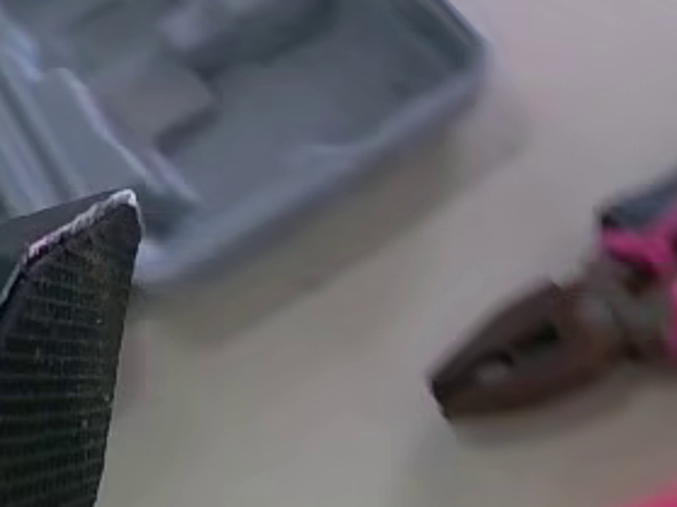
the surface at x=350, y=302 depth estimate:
25.2 cm
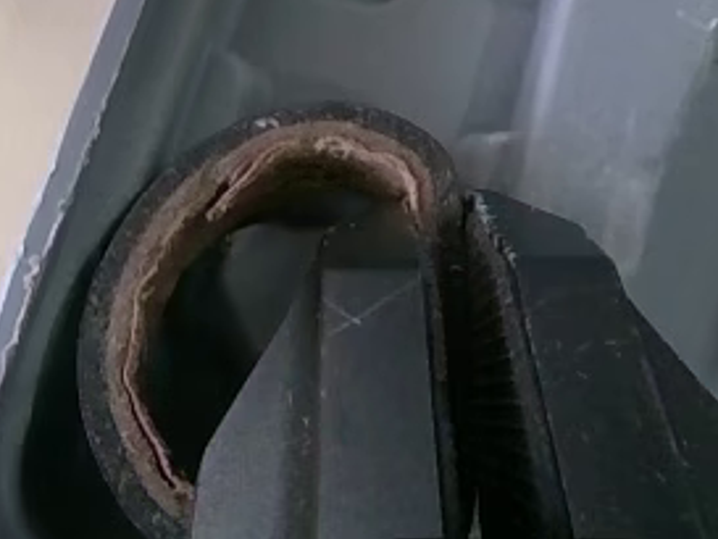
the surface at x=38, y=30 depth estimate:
11.6 cm
